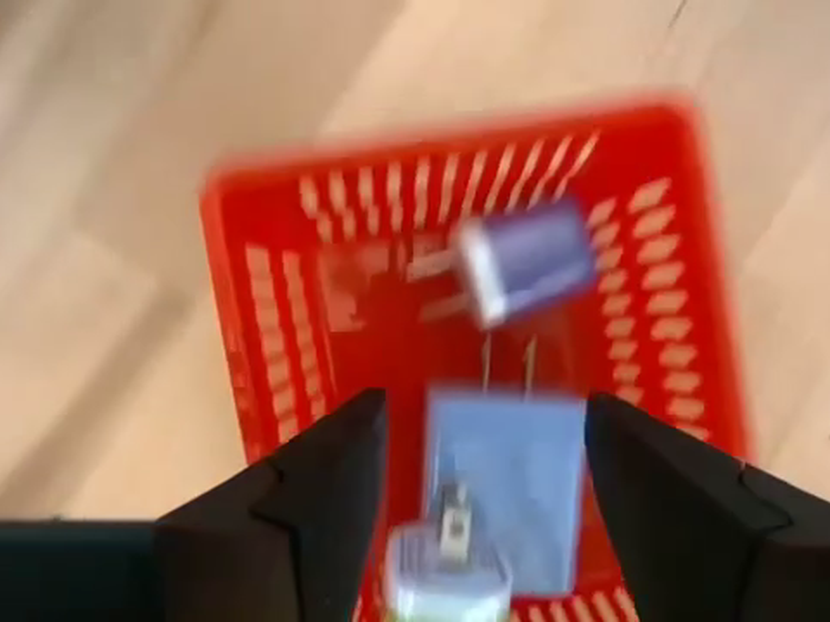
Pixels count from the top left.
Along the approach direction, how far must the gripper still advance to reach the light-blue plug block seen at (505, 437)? Looks like 3.6 cm.
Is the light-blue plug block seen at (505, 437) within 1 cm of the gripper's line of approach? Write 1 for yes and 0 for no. 0
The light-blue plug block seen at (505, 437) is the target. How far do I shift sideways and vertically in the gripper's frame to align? Move 1.0 cm to the right and 2.8 cm down.
